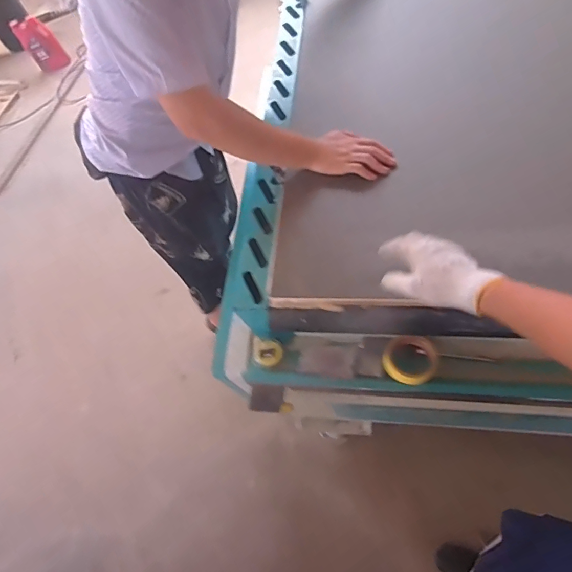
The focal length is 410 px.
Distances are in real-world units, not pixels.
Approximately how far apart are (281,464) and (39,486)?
1.04 m

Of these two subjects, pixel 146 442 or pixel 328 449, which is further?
pixel 146 442

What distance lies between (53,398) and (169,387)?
61.9 centimetres

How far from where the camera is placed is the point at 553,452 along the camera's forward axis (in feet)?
3.72

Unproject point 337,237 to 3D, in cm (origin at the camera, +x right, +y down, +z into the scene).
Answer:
(10.0, -9.5, 80.0)

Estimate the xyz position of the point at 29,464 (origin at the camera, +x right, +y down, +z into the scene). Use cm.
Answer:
(-107.4, 74.6, 171.5)

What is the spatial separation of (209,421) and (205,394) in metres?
0.10

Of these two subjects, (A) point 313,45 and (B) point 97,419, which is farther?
(B) point 97,419

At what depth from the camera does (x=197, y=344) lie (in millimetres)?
1672

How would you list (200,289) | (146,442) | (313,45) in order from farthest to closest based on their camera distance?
(146,442), (200,289), (313,45)

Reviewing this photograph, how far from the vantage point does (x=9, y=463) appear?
170.8 centimetres

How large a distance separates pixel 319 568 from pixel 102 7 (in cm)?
152.1

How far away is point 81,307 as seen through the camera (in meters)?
1.94

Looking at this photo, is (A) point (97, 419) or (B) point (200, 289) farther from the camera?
(A) point (97, 419)

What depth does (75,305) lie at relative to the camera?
193.9 centimetres

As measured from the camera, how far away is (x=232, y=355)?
88.7cm

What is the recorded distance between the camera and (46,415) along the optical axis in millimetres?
1808

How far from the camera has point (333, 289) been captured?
0.74m

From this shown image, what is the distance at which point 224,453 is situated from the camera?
1.48m

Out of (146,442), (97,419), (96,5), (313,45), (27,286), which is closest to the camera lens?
(96,5)

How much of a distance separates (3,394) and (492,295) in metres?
2.05

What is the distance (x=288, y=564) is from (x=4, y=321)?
5.397 feet

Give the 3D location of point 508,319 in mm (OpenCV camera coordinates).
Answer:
(265, 40, 488)
